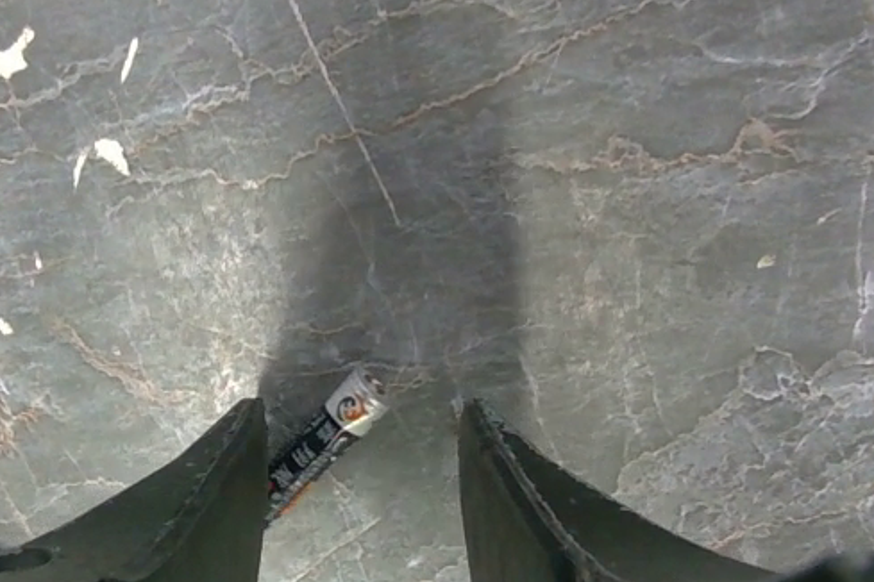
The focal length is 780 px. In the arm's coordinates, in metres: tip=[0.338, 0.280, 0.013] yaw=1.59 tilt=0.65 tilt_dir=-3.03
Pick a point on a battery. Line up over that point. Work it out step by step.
Battery: at (351, 413)
Going straight down, the gripper lands at: (364, 407)
Gap right in the picture ≈ -0.003 m
Gap up in the picture ≈ -0.002 m
Picture right, in the arm's axes = (cos(yaw), sin(yaw)) = (cos(1.59), sin(1.59)) = (-0.019, 1.000)
Picture up, in the arm's axes = (-sin(yaw), cos(yaw)) = (-1.000, -0.019)
Move = gap right × picture right + gap up × picture up = -0.003 × (-0.019, 1.000) + (-0.002) × (-1.000, -0.019) = (0.002, -0.003) m
Target = tip + move = (0.338, 0.280) + (0.002, -0.003) = (0.340, 0.277) m
Length of the move = √(0.002² + (-0.003)²) = 0.004 m
Already lined up (within 0.02 m)? 0.004 < 0.02, so yes
